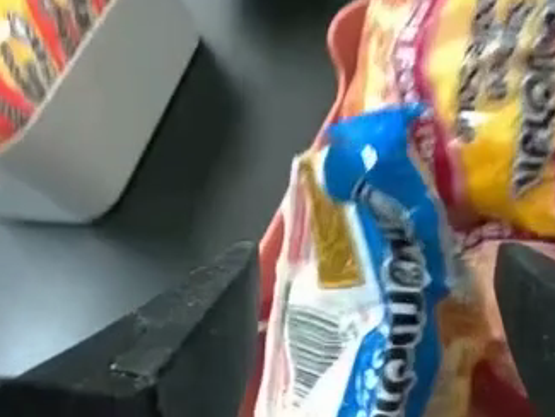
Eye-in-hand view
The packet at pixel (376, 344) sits 1.7cm from the gripper's fingertips.
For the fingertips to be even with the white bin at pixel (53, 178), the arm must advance 19.6cm.
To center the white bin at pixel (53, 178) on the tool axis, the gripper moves 16.8cm to the left and 5.7cm down.
